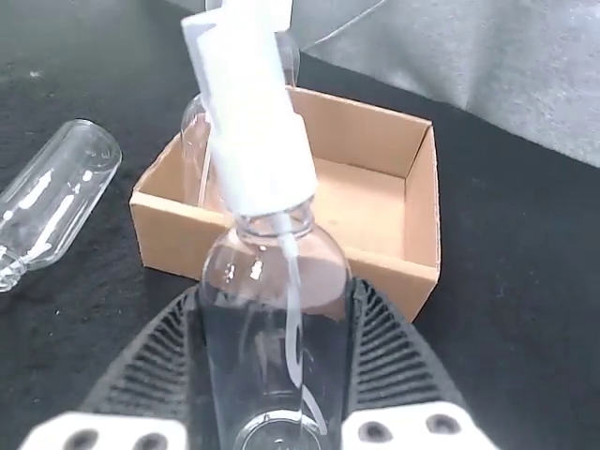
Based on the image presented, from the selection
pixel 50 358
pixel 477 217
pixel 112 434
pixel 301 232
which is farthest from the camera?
pixel 477 217

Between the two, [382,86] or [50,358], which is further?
[382,86]

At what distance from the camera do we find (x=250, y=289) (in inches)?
4.03

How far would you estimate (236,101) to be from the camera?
86 mm

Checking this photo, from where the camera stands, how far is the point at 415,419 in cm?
8.0

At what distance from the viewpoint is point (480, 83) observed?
1.378 ft

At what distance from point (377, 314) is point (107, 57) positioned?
392mm

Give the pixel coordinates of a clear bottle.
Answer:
(272, 328)

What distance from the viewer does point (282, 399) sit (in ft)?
0.351

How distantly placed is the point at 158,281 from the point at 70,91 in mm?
213

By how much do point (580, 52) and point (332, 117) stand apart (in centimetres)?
24.2

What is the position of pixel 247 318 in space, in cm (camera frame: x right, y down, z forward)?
(-1.2, 2.4, 10.3)

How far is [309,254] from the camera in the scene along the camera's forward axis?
10.4 centimetres

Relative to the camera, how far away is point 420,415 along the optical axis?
0.080 metres

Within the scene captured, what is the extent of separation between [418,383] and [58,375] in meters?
0.175

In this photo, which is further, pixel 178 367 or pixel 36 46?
pixel 36 46

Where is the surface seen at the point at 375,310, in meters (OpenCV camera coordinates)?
(0.021, 0.023, 0.109)

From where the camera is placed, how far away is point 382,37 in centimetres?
42.9
